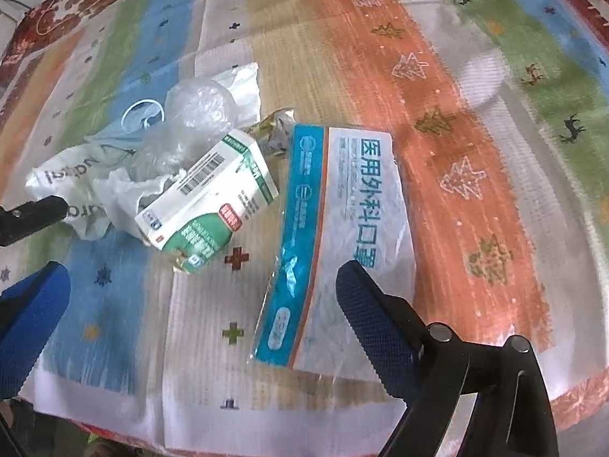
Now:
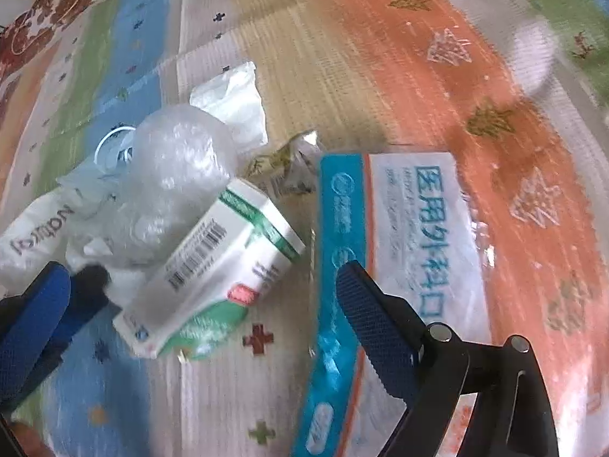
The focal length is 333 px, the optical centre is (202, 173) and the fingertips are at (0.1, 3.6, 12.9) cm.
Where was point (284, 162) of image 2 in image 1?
[269, 128]
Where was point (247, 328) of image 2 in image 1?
[228, 250]
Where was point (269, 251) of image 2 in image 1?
[251, 185]
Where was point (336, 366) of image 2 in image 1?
[294, 276]
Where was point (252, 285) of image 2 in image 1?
[237, 211]
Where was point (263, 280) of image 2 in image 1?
[245, 209]
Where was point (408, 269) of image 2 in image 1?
[350, 205]
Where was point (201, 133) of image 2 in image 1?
[216, 93]
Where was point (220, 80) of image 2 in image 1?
[229, 73]
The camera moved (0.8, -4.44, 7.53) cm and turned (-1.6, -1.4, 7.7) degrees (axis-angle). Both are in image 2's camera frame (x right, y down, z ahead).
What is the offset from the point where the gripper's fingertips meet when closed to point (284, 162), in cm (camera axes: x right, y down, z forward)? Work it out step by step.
Same point in image 1: (269, 128)
Lens distortion: small
Without the rotation = (269, 128) rotated by (1.6, 1.4, -7.7) degrees = (270, 109)
Shift in y = 109 - 162 = -53 px
Pixels from centre = 109 - 173 = -64 px
Depth = (focal length · move down - pixels from centre · move ahead) / shift = (333 · (-4.44) - (-64) · 7.53) / (-53) = (-1478.52 - (-481.92)) / (-53) = -996.6 / (-53) = 18.8 cm
Right of the camera = (x - centre x) · depth / focal length = (284 - 202) · 18.8 / 333 = 4.6 cm
Down from the camera = (y - centre y) · depth / focal length = (162 - 173) · 18.8 / 333 = -0.6 cm
Offset = (right, down, depth) - fingertips = (4.6, -0.6, 18.8) - (0.1, 3.6, 12.9) = (4.5, -4.2, 5.9) cm
Between the fingers? no
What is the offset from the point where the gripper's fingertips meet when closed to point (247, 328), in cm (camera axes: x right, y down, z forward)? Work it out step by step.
Same point in image 1: (228, 250)
Lens distortion: too large to triangulate
Depth by eye ≈ 18.7 cm
Right of the camera ≈ 2.7 cm
Down from the camera ≈ 9.5 cm
Offset = (right, down, depth) - fingertips = (2.7, 9.5, 18.7) - (0.1, 3.6, 12.9) = (2.6, 5.9, 5.8) cm
Between the fingers? no
